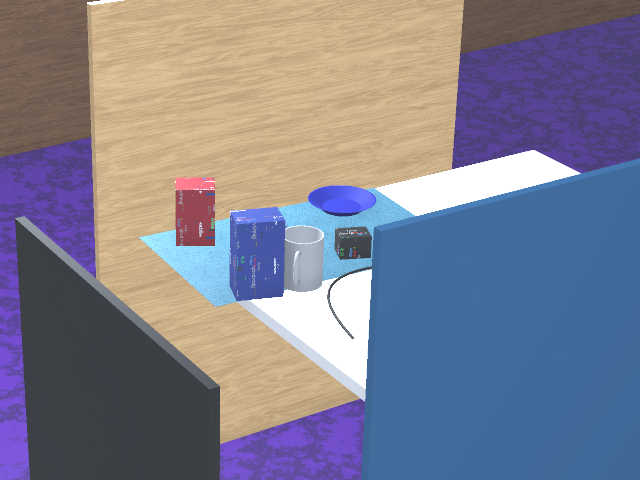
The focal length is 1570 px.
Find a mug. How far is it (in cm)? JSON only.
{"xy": [303, 258], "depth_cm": 307.7}
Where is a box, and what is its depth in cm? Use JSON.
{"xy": [353, 243], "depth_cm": 323.5}
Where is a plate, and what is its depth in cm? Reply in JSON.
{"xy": [342, 200], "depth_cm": 351.1}
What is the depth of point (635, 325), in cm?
309.0
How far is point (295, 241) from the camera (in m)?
3.15
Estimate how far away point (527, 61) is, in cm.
692.8
